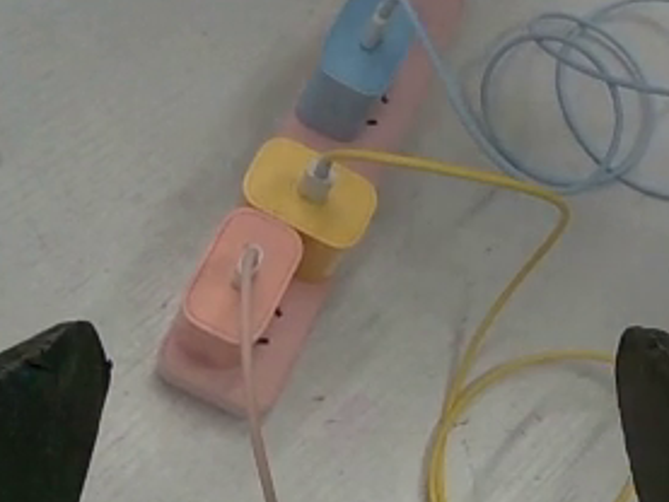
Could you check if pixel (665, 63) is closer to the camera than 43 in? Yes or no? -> yes
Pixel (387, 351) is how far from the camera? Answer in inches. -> 14.7
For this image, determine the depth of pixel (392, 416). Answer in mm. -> 364
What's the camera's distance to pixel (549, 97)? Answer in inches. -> 16.8
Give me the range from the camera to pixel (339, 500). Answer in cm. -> 35.0
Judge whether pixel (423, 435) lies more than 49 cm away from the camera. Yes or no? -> no
